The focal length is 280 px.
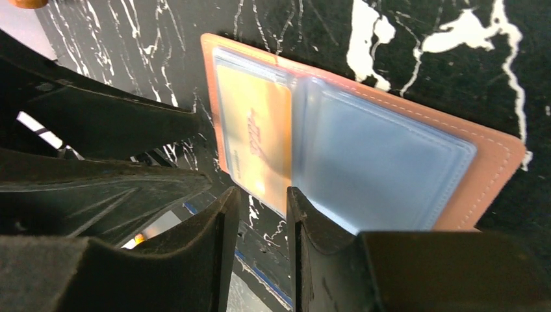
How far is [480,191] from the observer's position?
95 millimetres

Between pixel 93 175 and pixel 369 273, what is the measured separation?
12.1cm

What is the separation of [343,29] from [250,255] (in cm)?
24.5

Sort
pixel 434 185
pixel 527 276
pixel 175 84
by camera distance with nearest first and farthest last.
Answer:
pixel 527 276, pixel 434 185, pixel 175 84

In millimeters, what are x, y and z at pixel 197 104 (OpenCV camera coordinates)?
(-60, -42, 218)

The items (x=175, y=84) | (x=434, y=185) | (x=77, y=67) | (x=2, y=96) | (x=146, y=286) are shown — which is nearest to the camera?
(x=146, y=286)

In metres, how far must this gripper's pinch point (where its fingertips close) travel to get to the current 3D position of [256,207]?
0.083

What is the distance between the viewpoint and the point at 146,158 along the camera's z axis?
362 millimetres

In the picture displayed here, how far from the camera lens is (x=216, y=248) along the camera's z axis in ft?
0.314

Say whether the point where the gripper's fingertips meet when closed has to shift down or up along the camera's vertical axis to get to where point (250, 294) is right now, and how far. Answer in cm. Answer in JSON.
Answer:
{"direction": "down", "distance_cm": 15.2}

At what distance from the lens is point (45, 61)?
14.1cm

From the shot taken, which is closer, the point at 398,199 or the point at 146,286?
the point at 146,286

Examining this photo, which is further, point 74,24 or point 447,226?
point 74,24

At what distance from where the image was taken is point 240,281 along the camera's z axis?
1.167ft

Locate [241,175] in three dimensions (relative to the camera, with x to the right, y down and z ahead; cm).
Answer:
(-2.4, 1.2, 19.8)

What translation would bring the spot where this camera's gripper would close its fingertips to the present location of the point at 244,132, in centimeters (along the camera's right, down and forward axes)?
(-1.1, -3.4, 2.3)

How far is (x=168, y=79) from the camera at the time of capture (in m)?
0.232

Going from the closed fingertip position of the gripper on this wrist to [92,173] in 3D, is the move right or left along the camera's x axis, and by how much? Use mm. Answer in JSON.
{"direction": "left", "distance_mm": 70}

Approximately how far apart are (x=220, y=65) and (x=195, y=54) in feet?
0.123

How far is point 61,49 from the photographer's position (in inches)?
17.69

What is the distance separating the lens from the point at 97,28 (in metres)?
0.293

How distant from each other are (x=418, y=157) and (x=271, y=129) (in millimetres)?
76

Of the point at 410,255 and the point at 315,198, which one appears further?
the point at 315,198

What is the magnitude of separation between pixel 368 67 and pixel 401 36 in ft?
0.053

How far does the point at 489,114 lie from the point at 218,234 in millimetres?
98

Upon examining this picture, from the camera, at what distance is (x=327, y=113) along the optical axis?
0.124 meters

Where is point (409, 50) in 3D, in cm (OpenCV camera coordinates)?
(4.6, -3.7, 9.6)
